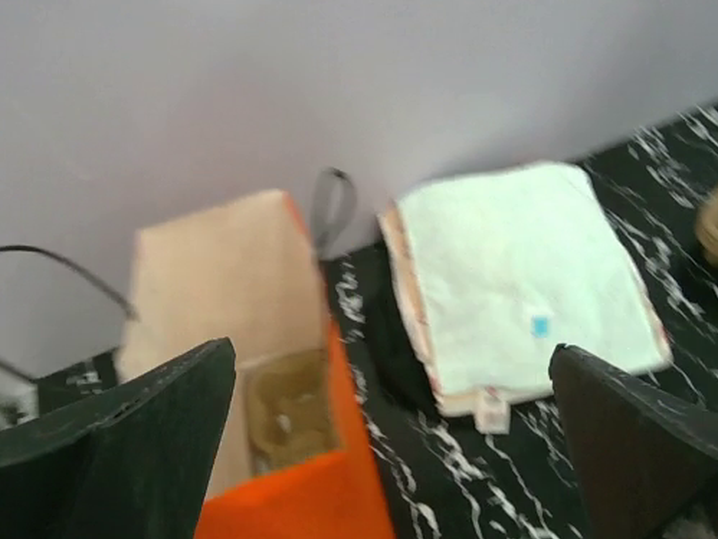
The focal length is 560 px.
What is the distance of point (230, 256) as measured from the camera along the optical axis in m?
0.440

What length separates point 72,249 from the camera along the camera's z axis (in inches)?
22.44

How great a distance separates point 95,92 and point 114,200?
111 millimetres

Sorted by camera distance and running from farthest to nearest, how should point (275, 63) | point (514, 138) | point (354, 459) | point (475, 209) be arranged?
point (514, 138), point (475, 209), point (275, 63), point (354, 459)

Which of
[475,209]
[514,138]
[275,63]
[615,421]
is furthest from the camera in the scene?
[514,138]

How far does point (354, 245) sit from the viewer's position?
0.727 m

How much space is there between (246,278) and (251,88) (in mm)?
180

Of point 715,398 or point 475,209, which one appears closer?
point 715,398

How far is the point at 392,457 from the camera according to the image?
1.811 feet

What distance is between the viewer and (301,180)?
2.027ft

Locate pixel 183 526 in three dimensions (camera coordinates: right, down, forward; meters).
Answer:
(-0.037, 0.054, 0.118)

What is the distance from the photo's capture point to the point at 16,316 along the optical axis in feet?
1.980

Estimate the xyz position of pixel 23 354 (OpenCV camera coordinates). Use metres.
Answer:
(-0.371, 0.095, 0.643)

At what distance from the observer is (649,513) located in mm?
88

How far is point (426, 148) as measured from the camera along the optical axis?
65.8 cm

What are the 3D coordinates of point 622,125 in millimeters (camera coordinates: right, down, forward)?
(371, -203, 768)

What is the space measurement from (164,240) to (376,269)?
0.336 metres

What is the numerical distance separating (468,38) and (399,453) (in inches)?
16.78

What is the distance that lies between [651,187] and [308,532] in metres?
0.625

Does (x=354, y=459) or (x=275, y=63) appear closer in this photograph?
(x=354, y=459)

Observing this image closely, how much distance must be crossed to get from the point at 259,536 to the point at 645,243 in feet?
1.848

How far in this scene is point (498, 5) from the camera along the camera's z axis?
1.822 feet

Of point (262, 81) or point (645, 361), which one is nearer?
point (262, 81)
